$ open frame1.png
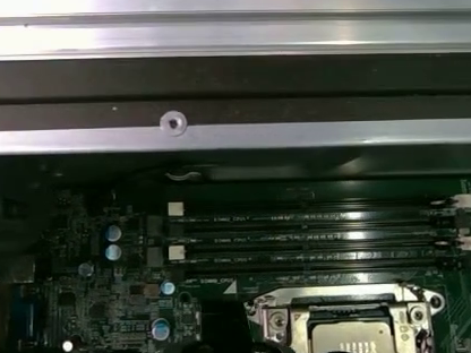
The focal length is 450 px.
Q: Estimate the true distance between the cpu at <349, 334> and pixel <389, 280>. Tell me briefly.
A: Looks like 3.5 centimeters.
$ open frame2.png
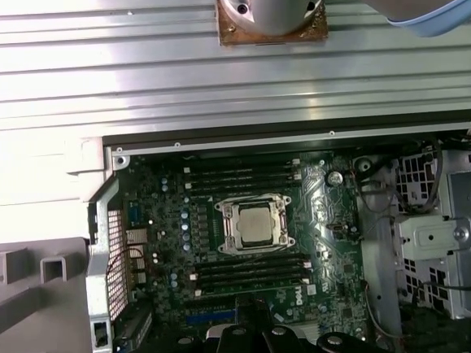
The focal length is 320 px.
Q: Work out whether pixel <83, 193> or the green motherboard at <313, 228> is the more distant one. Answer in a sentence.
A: The green motherboard at <313, 228> is more distant.
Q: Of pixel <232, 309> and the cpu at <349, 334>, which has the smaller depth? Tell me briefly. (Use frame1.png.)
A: Pixel <232, 309>, I think.
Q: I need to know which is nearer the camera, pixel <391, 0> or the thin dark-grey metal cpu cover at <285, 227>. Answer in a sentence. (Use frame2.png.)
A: The nearer one is pixel <391, 0>.
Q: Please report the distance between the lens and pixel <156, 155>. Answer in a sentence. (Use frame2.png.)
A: I'd estimate 29.2 centimeters.
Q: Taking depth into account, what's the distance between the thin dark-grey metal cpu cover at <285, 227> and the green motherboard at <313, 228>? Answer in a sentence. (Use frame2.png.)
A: My estimate is 4.1 centimeters.
